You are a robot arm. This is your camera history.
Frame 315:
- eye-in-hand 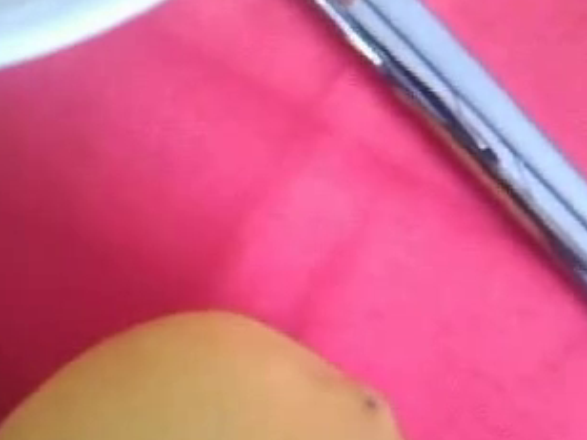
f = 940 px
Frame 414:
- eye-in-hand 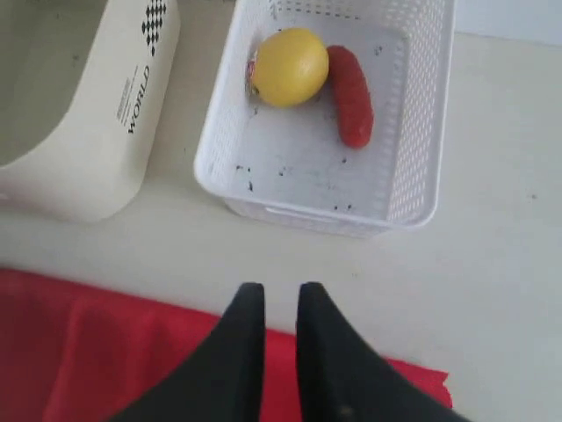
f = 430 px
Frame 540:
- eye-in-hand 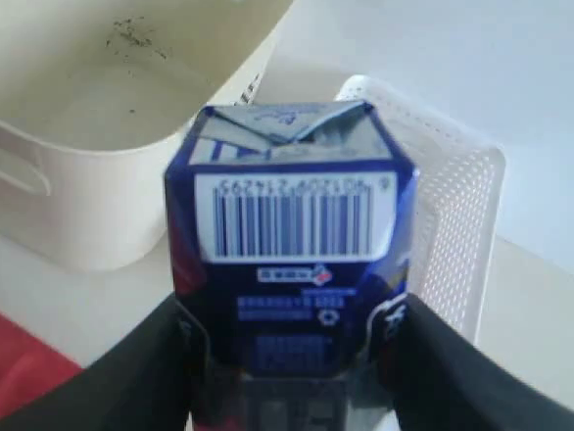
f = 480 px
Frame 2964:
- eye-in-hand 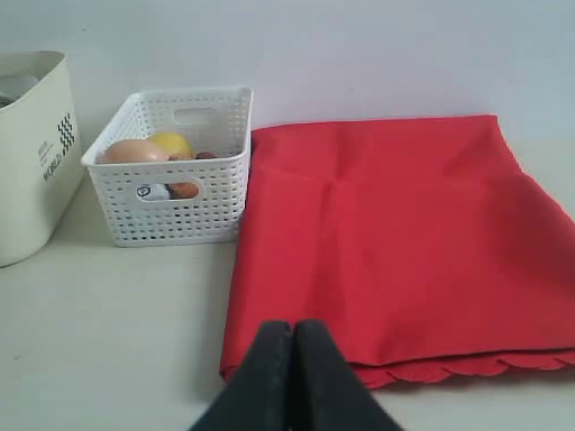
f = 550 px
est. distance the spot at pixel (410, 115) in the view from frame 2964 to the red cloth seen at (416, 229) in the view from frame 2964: 21.3 centimetres
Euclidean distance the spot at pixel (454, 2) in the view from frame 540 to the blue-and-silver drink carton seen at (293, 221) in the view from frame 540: 31.0 centimetres
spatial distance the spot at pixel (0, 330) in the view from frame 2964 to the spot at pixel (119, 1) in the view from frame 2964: 36.8 centimetres
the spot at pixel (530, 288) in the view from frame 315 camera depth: 14.2 centimetres
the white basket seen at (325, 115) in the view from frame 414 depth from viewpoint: 36.2 centimetres
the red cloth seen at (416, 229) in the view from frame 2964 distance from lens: 51.7 centimetres
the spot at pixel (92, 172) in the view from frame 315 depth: 14.0 centimetres
